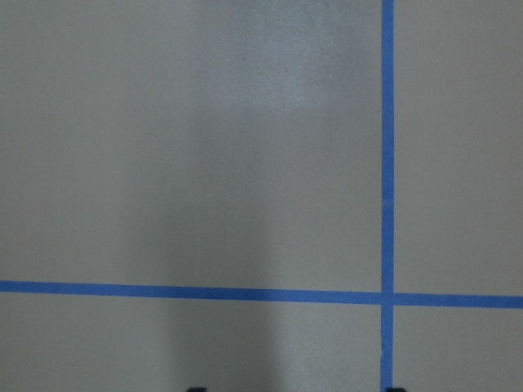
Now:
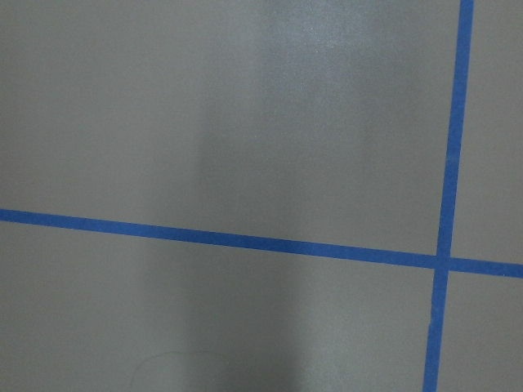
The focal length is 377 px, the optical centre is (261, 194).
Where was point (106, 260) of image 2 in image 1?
[99, 317]
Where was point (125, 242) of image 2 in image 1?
[115, 300]
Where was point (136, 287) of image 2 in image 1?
[127, 339]
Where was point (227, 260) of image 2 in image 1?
[206, 309]
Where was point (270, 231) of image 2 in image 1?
[241, 282]
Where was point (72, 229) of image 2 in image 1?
[67, 292]
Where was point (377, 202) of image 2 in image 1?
[330, 251]
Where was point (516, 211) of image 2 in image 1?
[445, 250]
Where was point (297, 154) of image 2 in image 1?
[259, 214]
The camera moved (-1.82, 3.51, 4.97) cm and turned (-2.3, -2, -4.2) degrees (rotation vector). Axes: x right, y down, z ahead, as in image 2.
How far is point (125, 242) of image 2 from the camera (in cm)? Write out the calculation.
In image 1: (115, 300)
Lens distortion: small
Corrected for the turn = (115, 300) rotated by (2.3, 2, 4.2) degrees = (125, 272)
Shift in y = 272 − 242 = 30 px
Pixels from centre = 272 − 194 = 78 px
Depth = (focal length × move down − pixels from centre × move ahead) ÷ shift = (377 × 3.51 − 78 × 4.97) ÷ 30 = (1323.27 − 387.66) ÷ 30 = 935.61 ÷ 30 = 31.2 cm
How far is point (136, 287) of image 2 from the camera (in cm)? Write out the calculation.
In image 1: (127, 339)
Lens distortion: small
Corrected for the turn = (127, 339) rotated by (2.3, 2, 4.2) degrees = (134, 311)
Shift in y = 311 − 287 = 24 px
Pixels from centre = 311 − 194 = 117 px
Depth = (focal length × move down − pixels from centre × move ahead) ÷ shift = (377 × 3.51 − 117 × 4.97) ÷ 24 = (1323.27 − 581.49) ÷ 24 = 741.78 ÷ 24 = 30.9 cm
